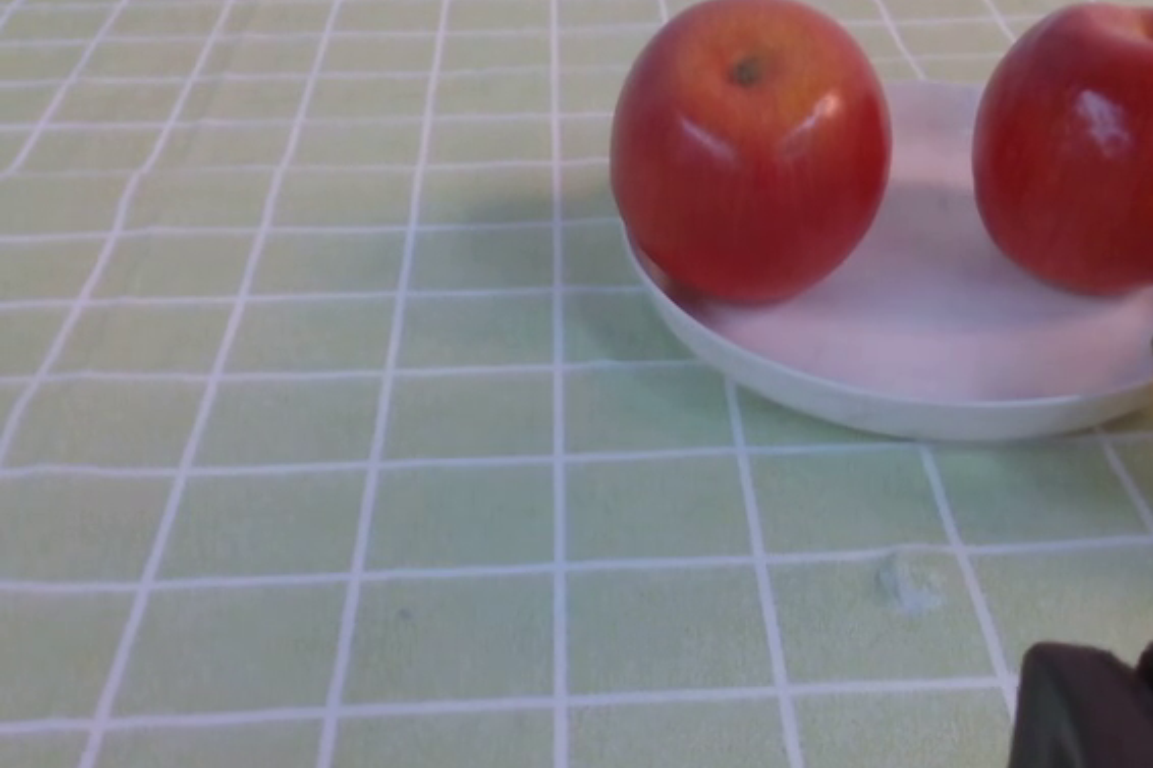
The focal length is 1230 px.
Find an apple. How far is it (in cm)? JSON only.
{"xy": [748, 123], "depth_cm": 31.6}
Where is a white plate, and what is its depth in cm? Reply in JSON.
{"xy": [925, 341], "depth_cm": 35.6}
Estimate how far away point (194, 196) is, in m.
0.425
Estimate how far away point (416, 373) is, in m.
0.350
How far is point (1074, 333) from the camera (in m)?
0.358
